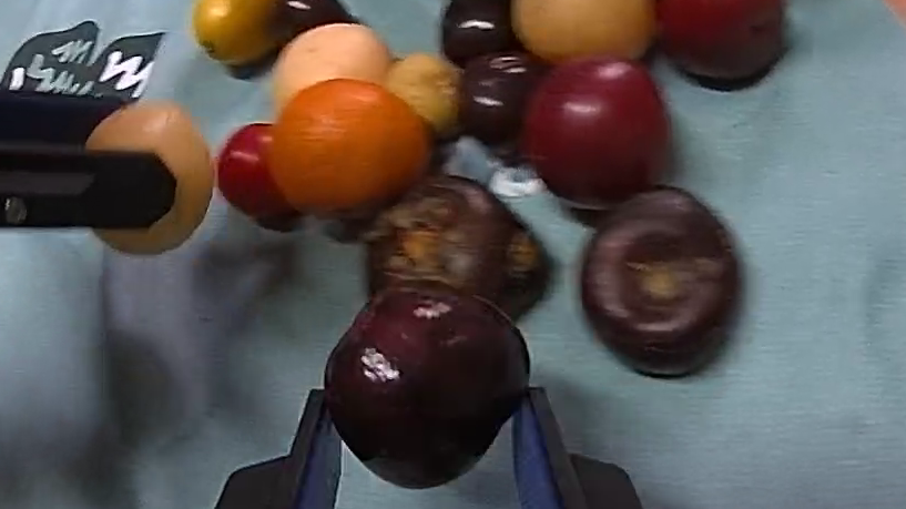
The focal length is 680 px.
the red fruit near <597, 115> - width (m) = 0.036
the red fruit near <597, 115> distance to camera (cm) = 15.8
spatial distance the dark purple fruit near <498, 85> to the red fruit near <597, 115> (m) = 0.040
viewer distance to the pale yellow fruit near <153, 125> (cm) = 15.5
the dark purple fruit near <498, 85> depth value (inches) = 7.5
